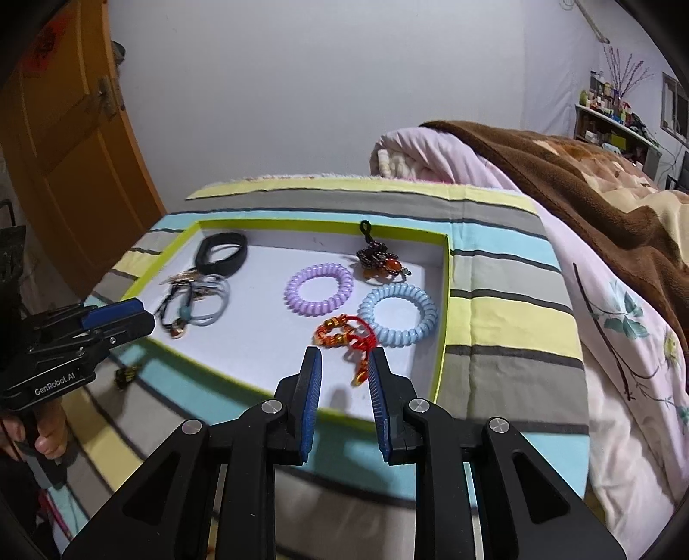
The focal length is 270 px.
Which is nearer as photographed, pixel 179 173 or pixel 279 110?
pixel 279 110

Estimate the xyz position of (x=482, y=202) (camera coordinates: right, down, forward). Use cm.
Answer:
(17.0, -10.6, 27.9)

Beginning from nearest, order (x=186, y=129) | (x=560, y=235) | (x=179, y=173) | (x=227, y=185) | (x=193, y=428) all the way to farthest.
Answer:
(x=193, y=428), (x=560, y=235), (x=227, y=185), (x=186, y=129), (x=179, y=173)

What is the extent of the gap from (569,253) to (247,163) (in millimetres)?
1290

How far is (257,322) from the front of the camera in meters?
0.20

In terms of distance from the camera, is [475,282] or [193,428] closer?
[193,428]

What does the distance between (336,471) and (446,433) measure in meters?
0.09

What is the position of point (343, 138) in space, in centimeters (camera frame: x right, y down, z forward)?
(0.6, -72.7, 113.6)

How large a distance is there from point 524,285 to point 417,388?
0.13 m

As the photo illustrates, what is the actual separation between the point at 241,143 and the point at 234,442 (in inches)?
51.46

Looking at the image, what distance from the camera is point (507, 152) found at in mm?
411

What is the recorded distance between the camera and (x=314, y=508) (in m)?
0.11

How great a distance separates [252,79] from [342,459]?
4.250 ft

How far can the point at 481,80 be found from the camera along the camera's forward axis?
95.1 centimetres

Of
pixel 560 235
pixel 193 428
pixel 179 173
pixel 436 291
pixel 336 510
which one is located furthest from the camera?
pixel 179 173

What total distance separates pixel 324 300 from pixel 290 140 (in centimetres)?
116.9

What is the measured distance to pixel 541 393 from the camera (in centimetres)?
12.5

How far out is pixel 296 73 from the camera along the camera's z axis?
861 mm

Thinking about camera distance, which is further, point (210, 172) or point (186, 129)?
point (210, 172)

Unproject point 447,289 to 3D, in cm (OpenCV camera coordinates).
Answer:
(6.7, 0.0, 15.9)

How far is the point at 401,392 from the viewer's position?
88mm

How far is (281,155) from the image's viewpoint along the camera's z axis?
1137mm

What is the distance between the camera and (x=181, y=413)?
15.1 centimetres
